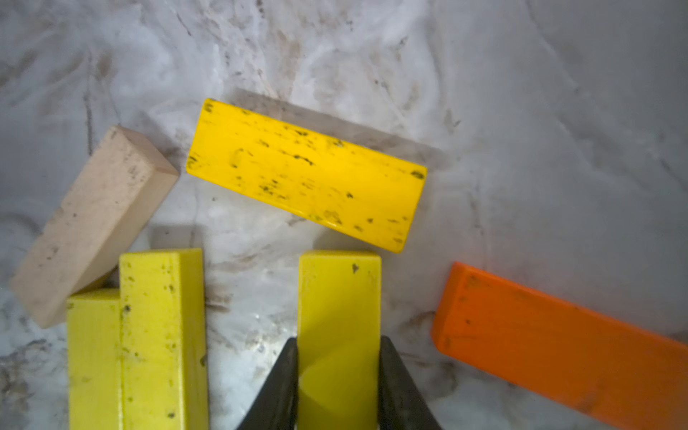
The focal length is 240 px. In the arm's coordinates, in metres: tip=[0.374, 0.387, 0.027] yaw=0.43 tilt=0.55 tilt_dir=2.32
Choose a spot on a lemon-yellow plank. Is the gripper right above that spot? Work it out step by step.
Lemon-yellow plank: pixel (339, 294)
Where the gripper would land: (340, 351)
Gap right in the image ≈ 0.002 m
Gap up in the image ≈ 0.024 m
Image right, in the arm's axes = (cos(yaw), sin(yaw)) = (cos(0.43), sin(0.43)) = (0.909, 0.417)
Image up, in the arm's axes = (-sin(yaw), cos(yaw)) = (-0.417, 0.909)
Move = gap right · image right + gap up · image up = 0.002 · (0.909, 0.417) + 0.024 · (-0.417, 0.909) = (-0.008, 0.023) m
Target = tip + move = (0.374, 0.387) + (-0.008, 0.023) = (0.366, 0.410) m
Length of the move = √((-0.008)² + 0.023²) = 0.024 m
Lined up (within 0.02 m)? 0.024 ≥ 0.02, so no
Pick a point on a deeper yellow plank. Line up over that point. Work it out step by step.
Deeper yellow plank: pixel (307, 175)
Where the gripper would land: (340, 351)
Gap right in the image ≈ -0.011 m
Gap up in the image ≈ 0.063 m
Image right, in the arm's axes = (cos(yaw), sin(yaw)) = (cos(0.43), sin(0.43)) = (0.909, 0.417)
Image up, in the arm's axes = (-sin(yaw), cos(yaw)) = (-0.417, 0.909)
Move = gap right · image right + gap up · image up = -0.011 · (0.909, 0.417) + 0.063 · (-0.417, 0.909) = (-0.036, 0.053) m
Target = tip + move = (0.374, 0.387) + (-0.036, 0.053) = (0.338, 0.440) m
Length of the move = √((-0.036)² + 0.053²) = 0.064 m
Lined up before the move (within 0.02 m)? 0.064 ≥ 0.02, so no
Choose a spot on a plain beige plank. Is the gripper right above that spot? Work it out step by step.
Plain beige plank: pixel (93, 223)
Where the gripper would land: (340, 351)
Gap right in the image ≈ -0.109 m
Gap up in the image ≈ 0.047 m
Image right, in the arm's axes = (cos(yaw), sin(yaw)) = (cos(0.43), sin(0.43)) = (0.909, 0.417)
Image up, in the arm's axes = (-sin(yaw), cos(yaw)) = (-0.417, 0.909)
Move = gap right · image right + gap up · image up = -0.109 · (0.909, 0.417) + 0.047 · (-0.417, 0.909) = (-0.119, -0.003) m
Target = tip + move = (0.374, 0.387) + (-0.119, -0.003) = (0.255, 0.384) m
Length of the move = √((-0.119)² + (-0.003)²) = 0.119 m
Lined up (within 0.02 m)? 0.119 ≥ 0.02, so no
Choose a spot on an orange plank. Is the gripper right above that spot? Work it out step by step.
Orange plank: pixel (558, 345)
Where the gripper would land: (340, 351)
Gap right in the image ≈ 0.072 m
Gap up in the image ≈ 0.010 m
Image right, in the arm's axes = (cos(yaw), sin(yaw)) = (cos(0.43), sin(0.43)) = (0.909, 0.417)
Image up, in the arm's axes = (-sin(yaw), cos(yaw)) = (-0.417, 0.909)
Move = gap right · image right + gap up · image up = 0.072 · (0.909, 0.417) + 0.010 · (-0.417, 0.909) = (0.061, 0.039) m
Target = tip + move = (0.374, 0.387) + (0.061, 0.039) = (0.435, 0.426) m
Length of the move = √(0.061² + 0.039²) = 0.072 m
Lined up (within 0.02 m)? 0.072 ≥ 0.02, so no
